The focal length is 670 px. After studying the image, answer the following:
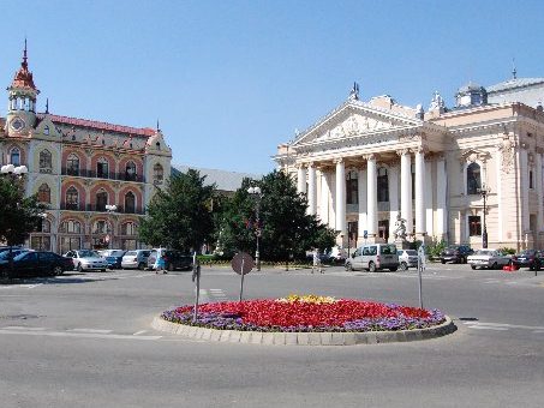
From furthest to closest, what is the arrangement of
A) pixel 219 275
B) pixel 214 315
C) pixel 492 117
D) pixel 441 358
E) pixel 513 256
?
pixel 492 117, pixel 513 256, pixel 219 275, pixel 214 315, pixel 441 358

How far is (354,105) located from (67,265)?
4313cm

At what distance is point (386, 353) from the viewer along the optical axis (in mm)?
11065

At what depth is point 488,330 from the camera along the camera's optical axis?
557 inches

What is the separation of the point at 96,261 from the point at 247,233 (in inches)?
555

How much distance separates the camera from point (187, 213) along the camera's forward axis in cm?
6569

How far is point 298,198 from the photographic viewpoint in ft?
188

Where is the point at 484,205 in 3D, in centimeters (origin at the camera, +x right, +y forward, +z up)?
(2097, 6659, -18)

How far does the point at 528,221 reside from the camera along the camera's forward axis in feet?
224

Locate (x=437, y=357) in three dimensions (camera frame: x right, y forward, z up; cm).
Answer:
(263, 1069, -243)

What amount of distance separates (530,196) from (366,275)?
36.2 meters

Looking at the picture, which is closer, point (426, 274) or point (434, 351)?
point (434, 351)

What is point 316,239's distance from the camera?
56479 millimetres

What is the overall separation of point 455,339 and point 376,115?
2472 inches

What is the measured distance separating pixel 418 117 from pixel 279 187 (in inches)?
909

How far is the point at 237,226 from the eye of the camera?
56.3 m

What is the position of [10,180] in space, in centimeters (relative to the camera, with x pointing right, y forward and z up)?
(-1499, 3768, 134)

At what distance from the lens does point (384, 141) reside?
241ft

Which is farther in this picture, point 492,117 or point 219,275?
point 492,117

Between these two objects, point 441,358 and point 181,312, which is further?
point 181,312

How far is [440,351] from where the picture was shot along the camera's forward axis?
11.3m

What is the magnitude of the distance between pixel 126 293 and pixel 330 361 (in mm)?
15829

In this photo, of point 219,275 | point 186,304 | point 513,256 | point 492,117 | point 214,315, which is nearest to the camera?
point 214,315
